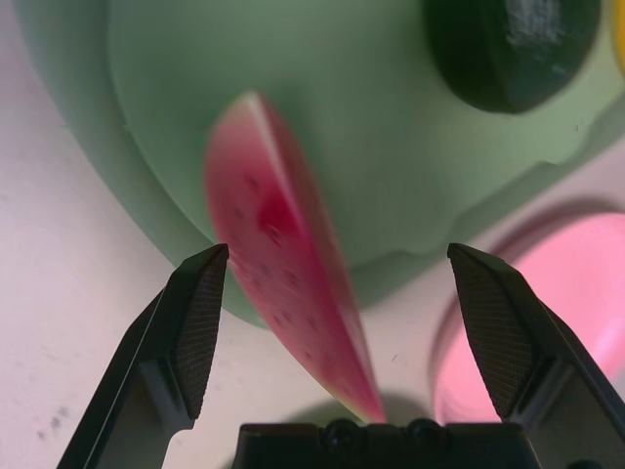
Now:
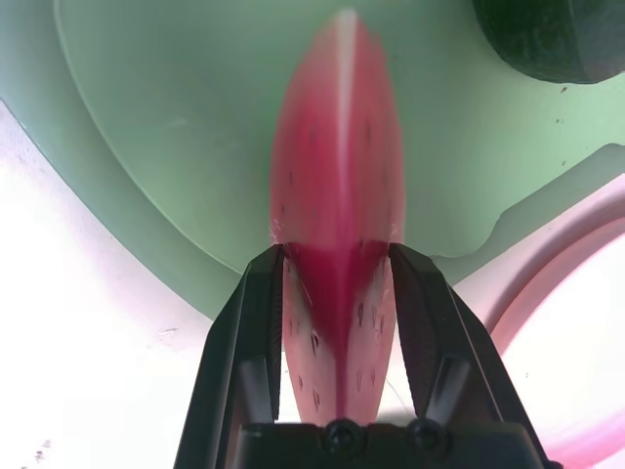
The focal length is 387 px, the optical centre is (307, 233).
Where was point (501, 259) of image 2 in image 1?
hidden
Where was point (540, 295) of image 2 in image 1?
hidden
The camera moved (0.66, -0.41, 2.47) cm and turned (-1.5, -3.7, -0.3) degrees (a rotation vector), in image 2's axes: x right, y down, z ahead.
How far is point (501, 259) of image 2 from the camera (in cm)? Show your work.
Match in image 1: hidden, so can't triangulate
Estimated depth ≈ 19.4 cm
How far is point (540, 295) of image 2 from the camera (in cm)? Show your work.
Match in image 1: hidden, so can't triangulate
Estimated depth ≈ 19.2 cm
